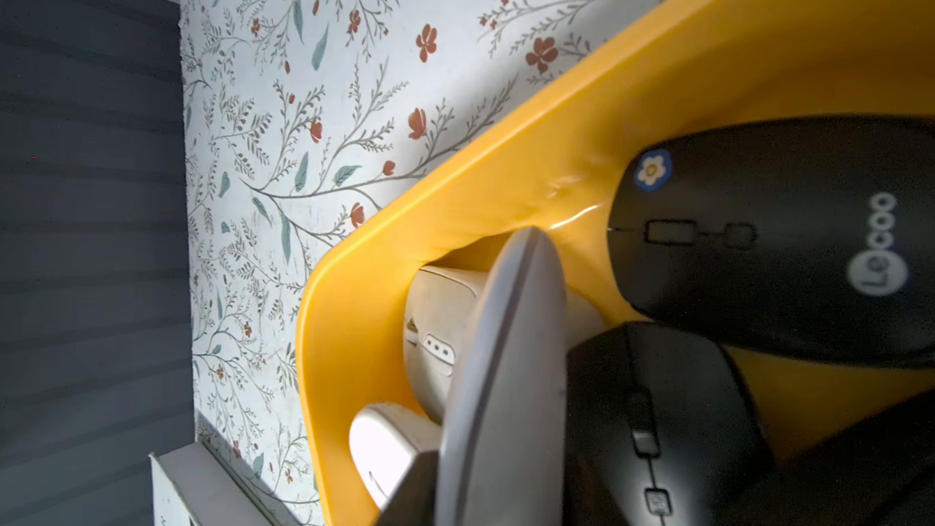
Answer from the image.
### What three-part shift, in the hand's frame, reaches the silver mouse at (500, 421)? Measure in cm. Answer in a sentence.
Seen from the gripper's frame, the fingertips reach the silver mouse at (500, 421) by moving 0.1 centimeters left, 2.9 centimeters up and 1.1 centimeters back.

